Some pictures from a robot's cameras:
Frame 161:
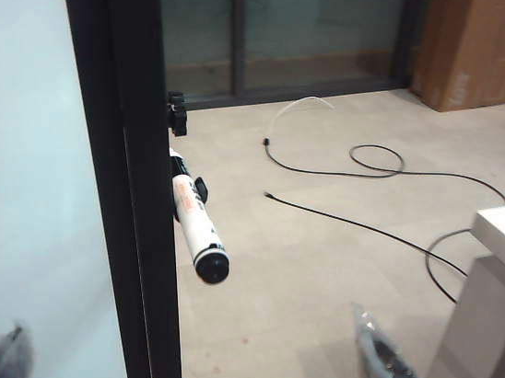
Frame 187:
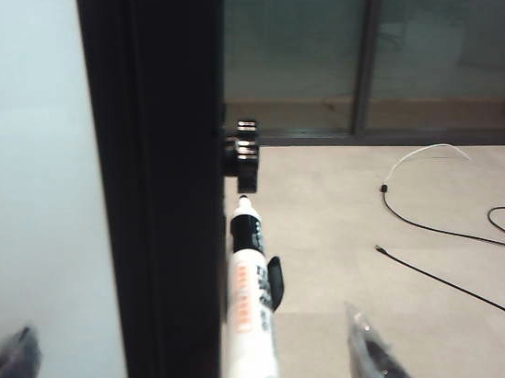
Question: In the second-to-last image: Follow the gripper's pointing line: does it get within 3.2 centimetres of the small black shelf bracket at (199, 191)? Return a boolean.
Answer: False

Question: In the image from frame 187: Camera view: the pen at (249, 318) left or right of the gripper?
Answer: right

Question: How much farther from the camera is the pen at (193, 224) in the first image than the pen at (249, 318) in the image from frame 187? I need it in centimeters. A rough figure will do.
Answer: 8

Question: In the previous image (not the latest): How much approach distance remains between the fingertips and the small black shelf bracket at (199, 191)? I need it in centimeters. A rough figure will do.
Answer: 13

